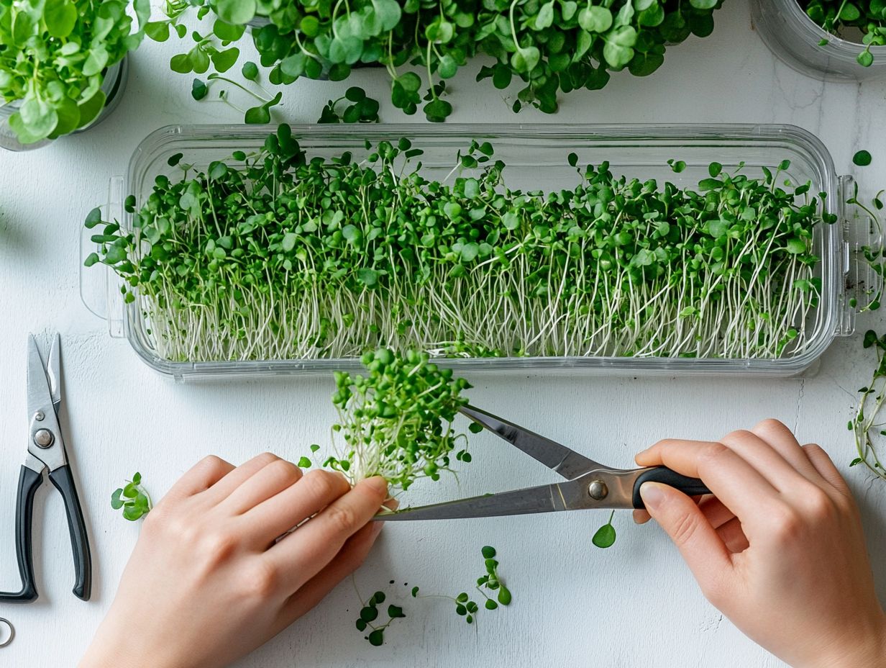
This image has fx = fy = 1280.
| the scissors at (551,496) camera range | 26 in. |
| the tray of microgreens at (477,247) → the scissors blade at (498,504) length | 5 in. |
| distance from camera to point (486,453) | 28 in. |
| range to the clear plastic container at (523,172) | 28 in. |
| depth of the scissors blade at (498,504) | 26 in. |
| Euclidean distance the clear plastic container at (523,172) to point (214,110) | 7 in. |
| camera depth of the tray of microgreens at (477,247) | 26 in. |
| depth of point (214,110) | 28 in. |
